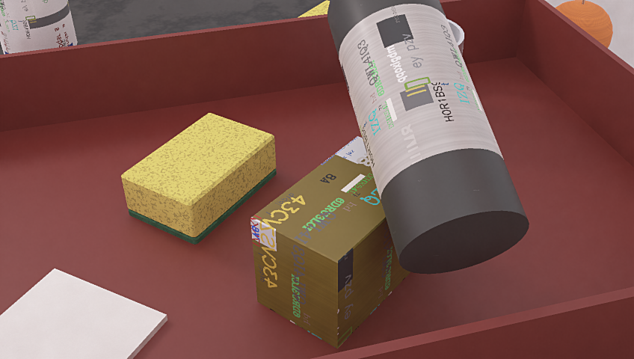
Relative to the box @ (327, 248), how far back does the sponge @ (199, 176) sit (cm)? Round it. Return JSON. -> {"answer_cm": 12}
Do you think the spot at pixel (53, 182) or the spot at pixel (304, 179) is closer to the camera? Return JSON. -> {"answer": "spot at pixel (304, 179)"}
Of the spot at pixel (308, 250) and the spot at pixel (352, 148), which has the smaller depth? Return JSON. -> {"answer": "spot at pixel (308, 250)"}
